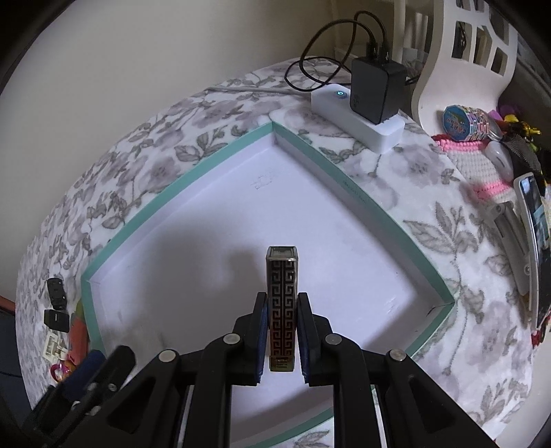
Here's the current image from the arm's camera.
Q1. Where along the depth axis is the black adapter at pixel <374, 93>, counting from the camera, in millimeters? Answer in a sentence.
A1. The z-distance from the camera to the black adapter at pixel <374, 93> is 143 millimeters.

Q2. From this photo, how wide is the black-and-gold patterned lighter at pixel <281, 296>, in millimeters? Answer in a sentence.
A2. Measured across, the black-and-gold patterned lighter at pixel <281, 296> comes to 14 millimeters.

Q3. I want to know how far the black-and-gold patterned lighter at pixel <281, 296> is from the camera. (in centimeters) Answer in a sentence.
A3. The range from the camera to the black-and-gold patterned lighter at pixel <281, 296> is 10.6 centimeters.

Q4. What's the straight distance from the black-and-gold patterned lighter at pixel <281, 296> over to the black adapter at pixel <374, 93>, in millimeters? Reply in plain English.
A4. Straight-line distance, the black-and-gold patterned lighter at pixel <281, 296> to the black adapter at pixel <374, 93>: 187 millimeters.

